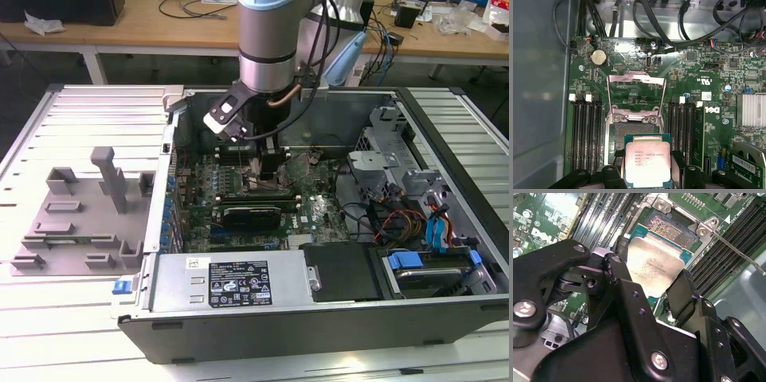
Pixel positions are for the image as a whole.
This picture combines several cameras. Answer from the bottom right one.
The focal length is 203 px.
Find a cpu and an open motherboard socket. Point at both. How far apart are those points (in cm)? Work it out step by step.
Cpu: pixel (654, 265), depth ~ 14.3 cm
Open motherboard socket: pixel (672, 229), depth ~ 18.7 cm
Difference across the image ~ 4.1 cm
Depth difference = 18.7 - 14.3 = 4.4 cm
Straight-line distance = sqrt(difference across the image**2 + depth difference**2) = sqrt(4.1**2 + 4.4**2) = 6.0 cm
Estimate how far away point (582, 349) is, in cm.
6.1
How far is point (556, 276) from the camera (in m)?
0.09
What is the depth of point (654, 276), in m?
0.15
